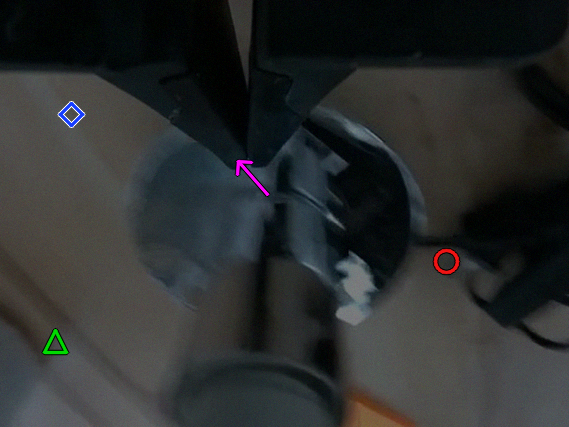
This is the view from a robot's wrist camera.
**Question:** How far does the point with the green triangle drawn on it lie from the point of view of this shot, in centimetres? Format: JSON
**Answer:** {"value_cm": 22.0}

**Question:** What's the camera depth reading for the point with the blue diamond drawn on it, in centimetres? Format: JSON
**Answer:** {"value_cm": 14.2}

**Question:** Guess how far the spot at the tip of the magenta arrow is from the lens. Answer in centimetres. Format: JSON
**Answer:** {"value_cm": 9.5}

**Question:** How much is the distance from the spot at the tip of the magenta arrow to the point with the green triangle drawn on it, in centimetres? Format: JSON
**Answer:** {"value_cm": 19.6}

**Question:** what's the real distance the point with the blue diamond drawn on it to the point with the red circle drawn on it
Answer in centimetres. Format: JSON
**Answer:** {"value_cm": 17.0}

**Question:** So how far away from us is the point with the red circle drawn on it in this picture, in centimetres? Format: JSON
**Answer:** {"value_cm": 17.7}

